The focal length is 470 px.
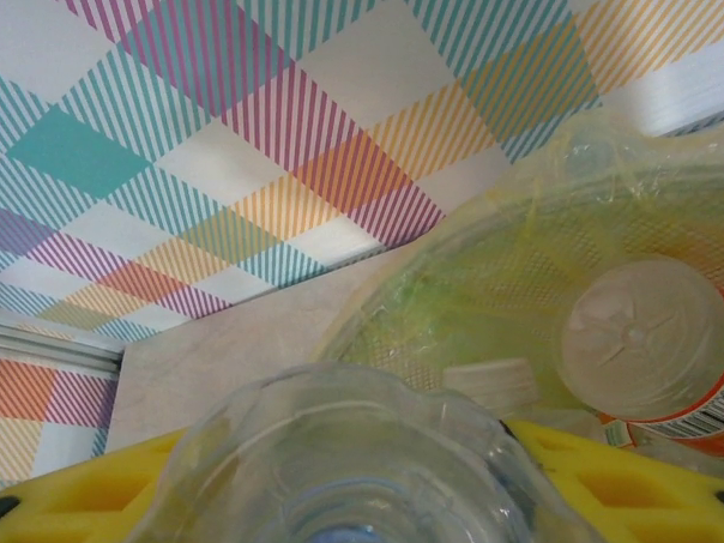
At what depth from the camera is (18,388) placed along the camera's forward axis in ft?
2.429

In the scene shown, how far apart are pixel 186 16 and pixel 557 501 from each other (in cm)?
34.2

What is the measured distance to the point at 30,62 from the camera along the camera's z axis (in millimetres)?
328

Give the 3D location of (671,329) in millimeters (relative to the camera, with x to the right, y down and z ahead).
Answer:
(100, 19, 152)

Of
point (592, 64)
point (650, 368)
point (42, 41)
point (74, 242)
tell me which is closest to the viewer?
point (650, 368)

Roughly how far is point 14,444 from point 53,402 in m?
0.081

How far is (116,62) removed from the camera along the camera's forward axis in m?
0.332

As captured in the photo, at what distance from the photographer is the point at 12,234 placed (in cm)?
51.2

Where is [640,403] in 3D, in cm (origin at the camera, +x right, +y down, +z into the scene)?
(9.1, 4.3, 15.5)

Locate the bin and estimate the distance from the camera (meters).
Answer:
(493, 290), 0.191 meters

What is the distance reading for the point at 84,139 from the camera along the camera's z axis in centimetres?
39.4

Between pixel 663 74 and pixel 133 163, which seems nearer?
pixel 663 74

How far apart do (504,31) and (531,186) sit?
22.8cm

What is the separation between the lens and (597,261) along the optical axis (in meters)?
0.175

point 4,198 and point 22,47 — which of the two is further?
point 4,198

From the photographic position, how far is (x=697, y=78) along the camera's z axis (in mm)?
373

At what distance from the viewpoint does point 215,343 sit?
2.254 feet

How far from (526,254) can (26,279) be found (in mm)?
659
